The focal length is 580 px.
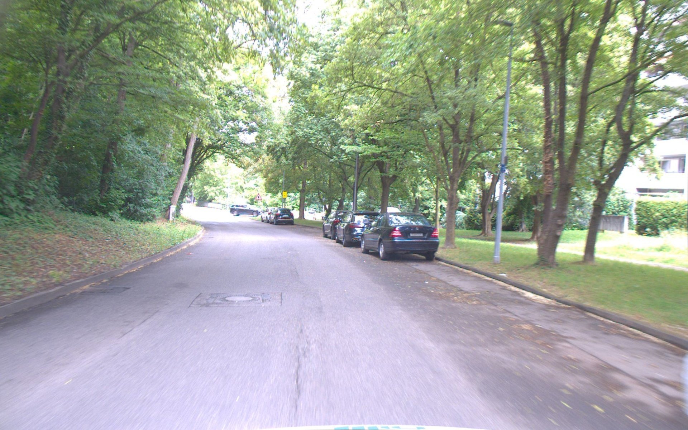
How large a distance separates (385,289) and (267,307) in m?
3.06

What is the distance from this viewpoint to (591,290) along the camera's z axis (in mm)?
10757

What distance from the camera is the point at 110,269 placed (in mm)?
12942

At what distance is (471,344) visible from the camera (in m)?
6.63

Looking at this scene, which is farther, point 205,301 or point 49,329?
point 205,301

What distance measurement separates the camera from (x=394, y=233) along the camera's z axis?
17052 mm

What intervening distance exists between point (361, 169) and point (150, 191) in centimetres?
2056

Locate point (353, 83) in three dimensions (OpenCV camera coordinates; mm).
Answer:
(136, -4116, 19498)

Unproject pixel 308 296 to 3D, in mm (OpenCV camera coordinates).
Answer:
(-722, 1409, 10098)

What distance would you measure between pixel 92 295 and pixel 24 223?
514 cm

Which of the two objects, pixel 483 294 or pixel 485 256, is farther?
pixel 485 256

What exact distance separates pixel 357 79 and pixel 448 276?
854cm

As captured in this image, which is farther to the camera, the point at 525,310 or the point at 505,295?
the point at 505,295

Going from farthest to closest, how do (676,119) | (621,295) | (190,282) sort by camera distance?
(676,119), (190,282), (621,295)

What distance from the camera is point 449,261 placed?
55.1 feet

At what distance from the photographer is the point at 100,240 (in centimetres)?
1687

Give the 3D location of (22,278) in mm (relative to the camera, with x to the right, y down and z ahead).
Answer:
(-5496, 1079, 9717)

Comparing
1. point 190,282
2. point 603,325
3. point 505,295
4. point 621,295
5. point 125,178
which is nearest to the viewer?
point 603,325

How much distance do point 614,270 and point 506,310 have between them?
583cm

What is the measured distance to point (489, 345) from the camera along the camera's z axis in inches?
258

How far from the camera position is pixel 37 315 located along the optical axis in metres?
8.13

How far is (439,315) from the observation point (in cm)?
842

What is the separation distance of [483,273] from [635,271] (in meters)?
3.66
